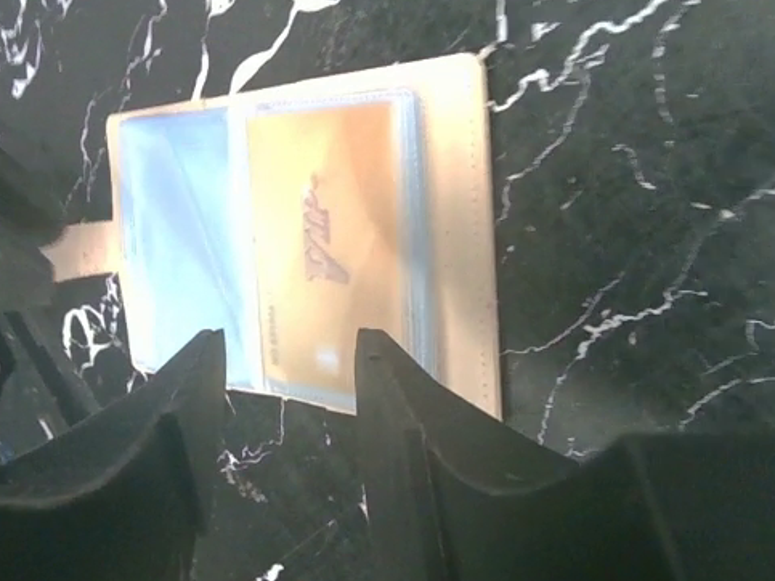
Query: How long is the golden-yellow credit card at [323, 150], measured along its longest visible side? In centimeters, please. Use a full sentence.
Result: The estimated length of the golden-yellow credit card at [323, 150] is 8.9 centimeters.
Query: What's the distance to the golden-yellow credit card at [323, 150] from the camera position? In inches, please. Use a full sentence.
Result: Relative to the camera, the golden-yellow credit card at [323, 150] sits at a depth of 8.5 inches.
